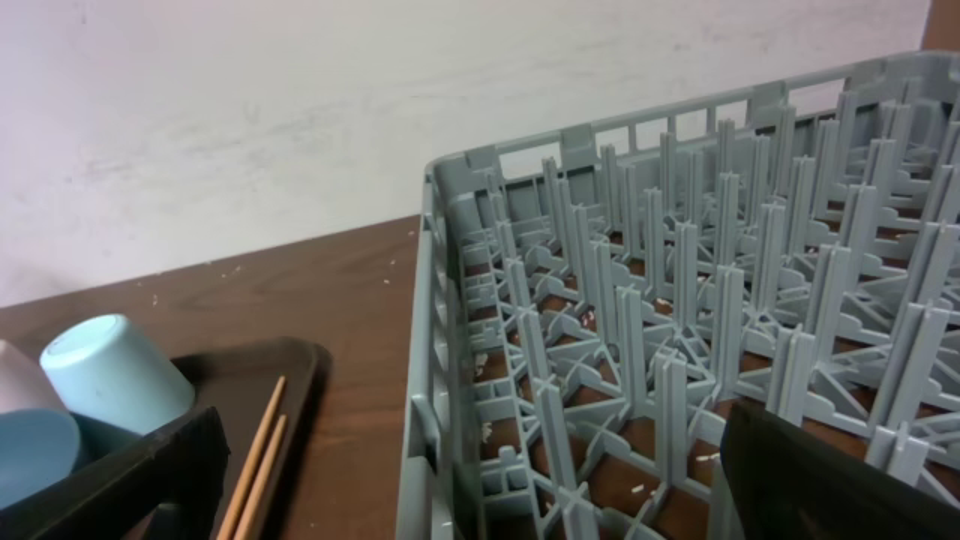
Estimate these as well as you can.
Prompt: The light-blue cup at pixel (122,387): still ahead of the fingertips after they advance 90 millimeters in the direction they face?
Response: yep

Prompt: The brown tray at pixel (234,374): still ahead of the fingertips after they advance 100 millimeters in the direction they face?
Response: yep

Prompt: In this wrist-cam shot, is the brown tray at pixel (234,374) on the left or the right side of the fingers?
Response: left

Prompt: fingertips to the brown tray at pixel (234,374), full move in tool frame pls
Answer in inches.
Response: 8.0 inches to the left, 7.0 inches down, 10.2 inches forward

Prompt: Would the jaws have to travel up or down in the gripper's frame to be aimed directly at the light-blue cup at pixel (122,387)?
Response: down

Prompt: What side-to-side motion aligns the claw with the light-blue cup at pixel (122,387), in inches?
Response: 9.9 inches to the left

